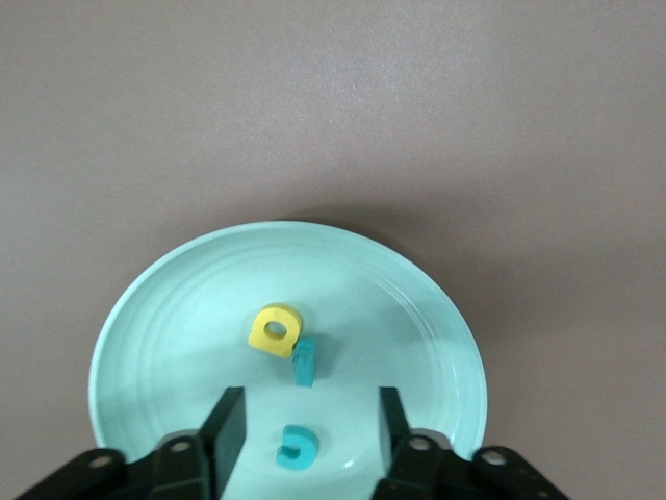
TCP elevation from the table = 5.5cm.
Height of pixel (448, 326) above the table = 2.5cm.
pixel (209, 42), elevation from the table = 0.0cm.
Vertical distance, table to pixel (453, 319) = 2.8cm.
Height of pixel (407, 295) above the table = 1.8cm.
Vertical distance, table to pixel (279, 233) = 2.1cm.
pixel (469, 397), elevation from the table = 2.4cm.
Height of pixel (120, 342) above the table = 1.9cm.
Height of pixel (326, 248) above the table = 1.6cm.
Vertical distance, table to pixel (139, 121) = 0.0cm.
